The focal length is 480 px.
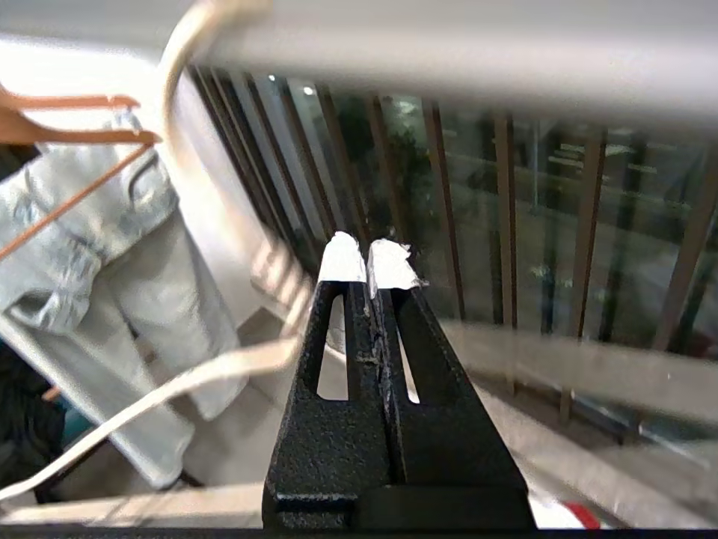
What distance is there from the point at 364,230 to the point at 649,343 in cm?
60.8

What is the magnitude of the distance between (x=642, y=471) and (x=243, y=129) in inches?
47.27

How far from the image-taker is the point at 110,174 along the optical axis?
80.7 cm

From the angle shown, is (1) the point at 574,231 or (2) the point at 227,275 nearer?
(1) the point at 574,231

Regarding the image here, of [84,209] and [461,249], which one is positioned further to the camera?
[461,249]

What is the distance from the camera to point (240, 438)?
65.50 inches

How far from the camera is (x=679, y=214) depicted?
62.3cm

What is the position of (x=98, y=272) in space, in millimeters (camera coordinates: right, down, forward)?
(-497, 6, 894)

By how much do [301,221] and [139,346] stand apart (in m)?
0.57

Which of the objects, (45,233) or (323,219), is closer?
(45,233)

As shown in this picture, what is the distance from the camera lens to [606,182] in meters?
0.65

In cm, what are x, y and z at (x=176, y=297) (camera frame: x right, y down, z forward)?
(-39.6, 6.0, 103.2)

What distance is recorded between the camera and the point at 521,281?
912 millimetres

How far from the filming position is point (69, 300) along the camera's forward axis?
31.35 inches

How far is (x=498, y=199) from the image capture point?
0.81 meters

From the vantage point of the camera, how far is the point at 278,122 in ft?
3.68

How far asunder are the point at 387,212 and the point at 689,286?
550mm
